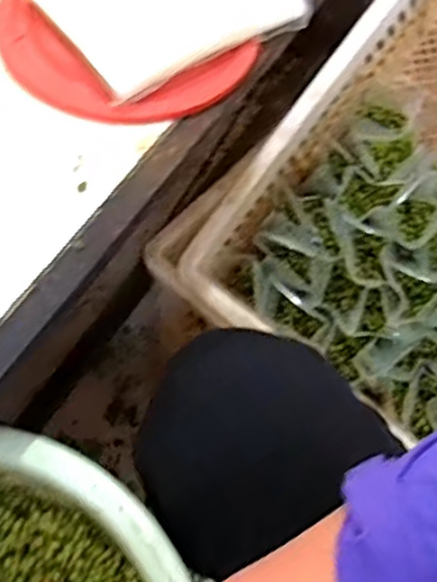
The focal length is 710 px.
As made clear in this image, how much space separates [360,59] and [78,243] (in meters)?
0.34

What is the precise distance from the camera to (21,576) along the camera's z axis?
48.2cm

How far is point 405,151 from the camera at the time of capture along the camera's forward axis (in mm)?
700

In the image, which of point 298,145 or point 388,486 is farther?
point 298,145

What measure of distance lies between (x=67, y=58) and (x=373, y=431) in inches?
15.08

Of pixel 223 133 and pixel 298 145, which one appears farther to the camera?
pixel 223 133

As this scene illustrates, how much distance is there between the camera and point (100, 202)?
51.8cm

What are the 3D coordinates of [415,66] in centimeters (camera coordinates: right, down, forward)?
(22.0, -25.1, 77.8)

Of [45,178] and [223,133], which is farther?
[223,133]

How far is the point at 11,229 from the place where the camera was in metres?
0.51

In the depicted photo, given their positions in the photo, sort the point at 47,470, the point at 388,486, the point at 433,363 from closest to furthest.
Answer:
the point at 388,486 < the point at 47,470 < the point at 433,363

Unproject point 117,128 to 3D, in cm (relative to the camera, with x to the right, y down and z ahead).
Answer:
(-8.0, -12.8, 54.6)

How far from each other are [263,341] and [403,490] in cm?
20.7

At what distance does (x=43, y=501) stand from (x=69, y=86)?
323mm

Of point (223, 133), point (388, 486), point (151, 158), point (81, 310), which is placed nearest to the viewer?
point (388, 486)

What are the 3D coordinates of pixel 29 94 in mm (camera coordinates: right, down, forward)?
(-156, -162, 564)

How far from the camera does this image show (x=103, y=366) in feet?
3.05

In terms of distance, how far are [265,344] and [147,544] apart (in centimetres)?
15.7

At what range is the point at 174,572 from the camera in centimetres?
46.1

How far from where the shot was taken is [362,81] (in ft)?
2.30

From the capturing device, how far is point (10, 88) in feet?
1.86

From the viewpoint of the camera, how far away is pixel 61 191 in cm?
52.0
